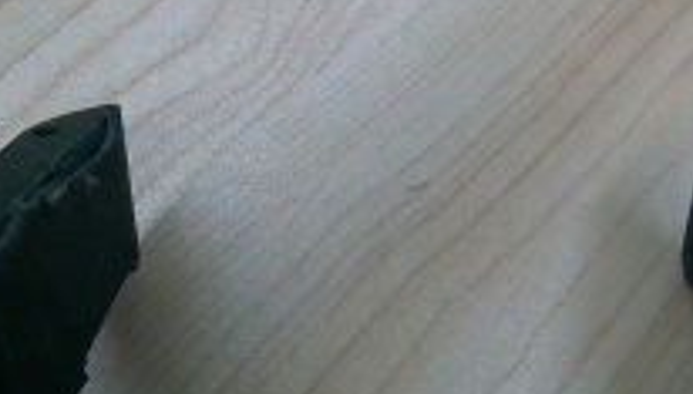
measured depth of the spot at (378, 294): 10.1 cm.
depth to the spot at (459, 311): 10.0 cm.
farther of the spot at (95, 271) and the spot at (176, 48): The spot at (176, 48).
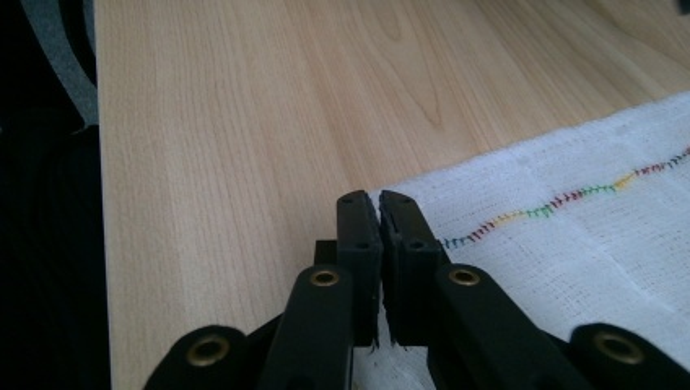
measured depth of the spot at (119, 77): 14.3 cm.
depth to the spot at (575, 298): 11.6 cm.
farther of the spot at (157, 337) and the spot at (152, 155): The spot at (152, 155).
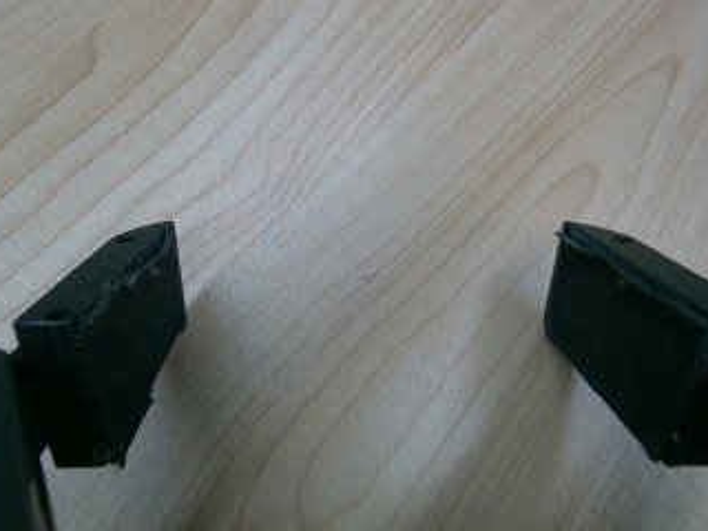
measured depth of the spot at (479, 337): 10.3 cm.
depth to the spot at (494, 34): 13.9 cm.
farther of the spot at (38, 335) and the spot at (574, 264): The spot at (574, 264).
